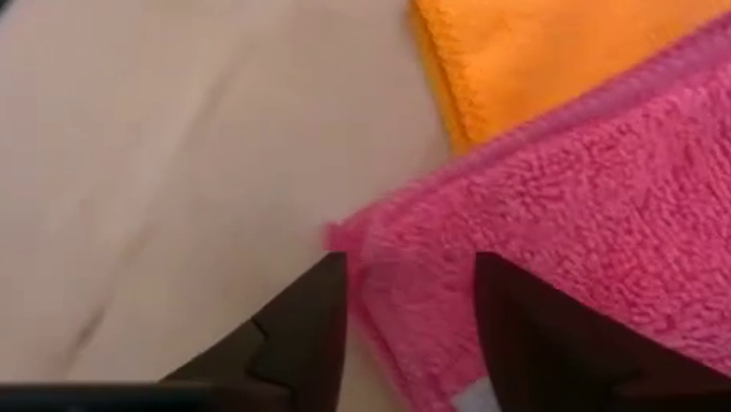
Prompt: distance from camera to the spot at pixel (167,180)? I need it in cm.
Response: Looks like 11.9 cm.

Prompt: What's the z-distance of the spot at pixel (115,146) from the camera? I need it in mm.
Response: The spot at pixel (115,146) sits about 119 mm away.

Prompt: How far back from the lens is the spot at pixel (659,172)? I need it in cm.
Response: Estimated at 11.0 cm.

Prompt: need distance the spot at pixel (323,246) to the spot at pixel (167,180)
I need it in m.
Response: About 0.039 m apart.

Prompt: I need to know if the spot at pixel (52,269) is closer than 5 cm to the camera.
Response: Nope.

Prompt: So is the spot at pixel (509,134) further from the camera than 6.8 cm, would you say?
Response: Yep.

